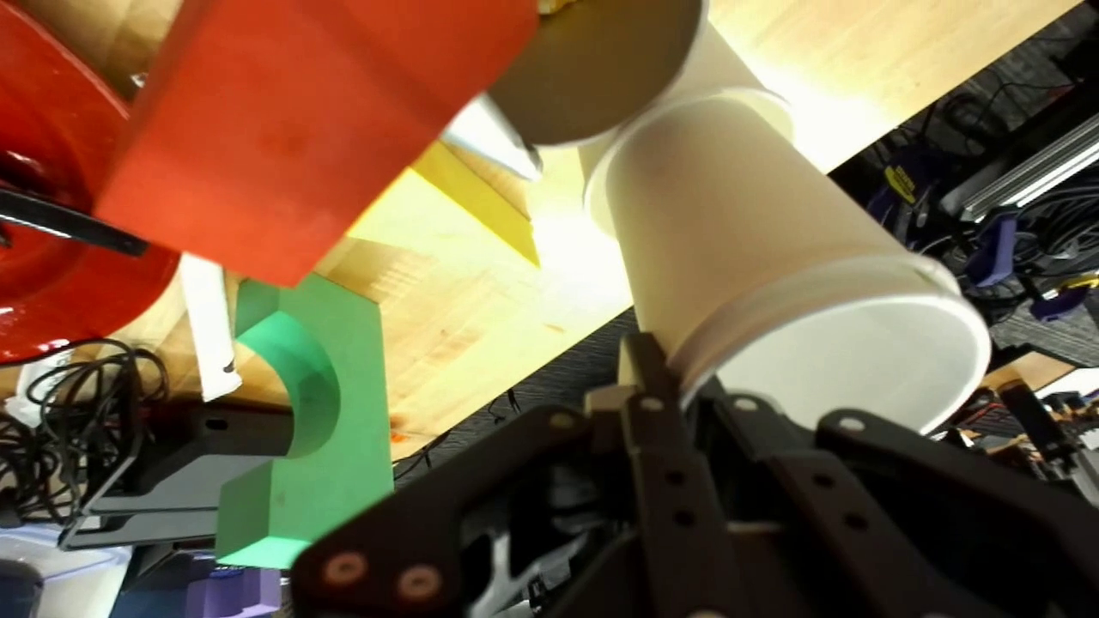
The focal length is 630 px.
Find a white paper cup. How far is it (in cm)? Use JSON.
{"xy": [792, 305], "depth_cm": 12.9}
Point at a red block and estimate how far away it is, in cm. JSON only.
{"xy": [306, 91], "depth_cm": 9.4}
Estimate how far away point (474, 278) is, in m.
0.393
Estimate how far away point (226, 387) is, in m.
0.416
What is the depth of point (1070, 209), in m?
0.608
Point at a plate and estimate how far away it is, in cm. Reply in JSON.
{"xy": [78, 288], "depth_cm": 30.4}
